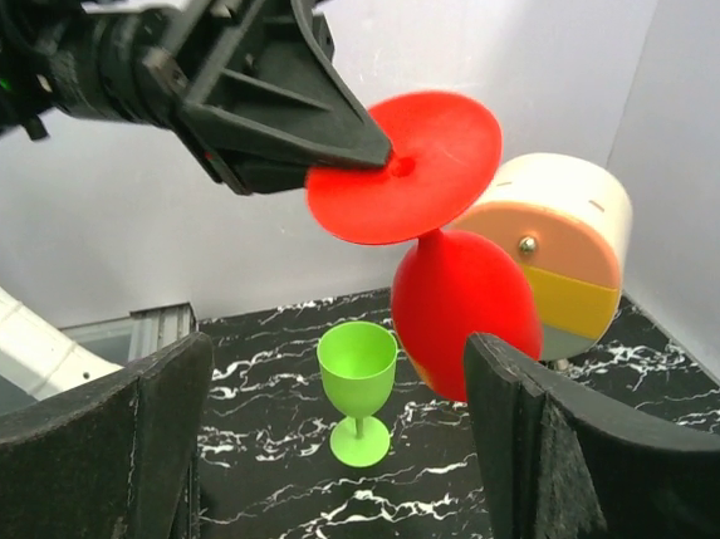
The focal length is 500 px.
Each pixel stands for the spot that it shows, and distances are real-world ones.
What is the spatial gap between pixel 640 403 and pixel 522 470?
660mm

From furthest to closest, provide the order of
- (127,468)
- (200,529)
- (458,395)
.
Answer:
(200,529), (458,395), (127,468)

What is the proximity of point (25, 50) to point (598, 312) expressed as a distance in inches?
23.13

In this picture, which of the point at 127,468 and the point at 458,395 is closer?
the point at 127,468

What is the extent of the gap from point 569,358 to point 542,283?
17.8 cm

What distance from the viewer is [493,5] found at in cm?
65.7

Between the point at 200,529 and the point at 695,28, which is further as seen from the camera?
the point at 695,28

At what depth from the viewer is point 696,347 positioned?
71.9cm

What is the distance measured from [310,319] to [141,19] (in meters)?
0.592

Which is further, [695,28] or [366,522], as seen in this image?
[695,28]

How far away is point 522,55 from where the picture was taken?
0.706 metres

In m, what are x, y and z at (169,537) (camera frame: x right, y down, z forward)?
(-0.045, 0.062, 0.113)

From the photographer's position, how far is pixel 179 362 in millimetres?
119

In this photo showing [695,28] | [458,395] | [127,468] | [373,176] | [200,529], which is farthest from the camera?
[695,28]

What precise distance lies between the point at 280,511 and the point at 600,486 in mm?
545

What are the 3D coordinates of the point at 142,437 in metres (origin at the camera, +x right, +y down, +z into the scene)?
(-0.043, 0.034, 0.097)

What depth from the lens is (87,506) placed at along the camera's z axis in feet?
0.252

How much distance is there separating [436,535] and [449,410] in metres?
0.167

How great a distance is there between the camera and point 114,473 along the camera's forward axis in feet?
0.283

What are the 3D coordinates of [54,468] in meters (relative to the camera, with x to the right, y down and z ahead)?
(-0.043, 0.028, 0.069)

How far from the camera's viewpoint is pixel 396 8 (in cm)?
63.0

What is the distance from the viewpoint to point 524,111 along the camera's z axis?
2.486ft

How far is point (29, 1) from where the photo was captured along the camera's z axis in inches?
9.50
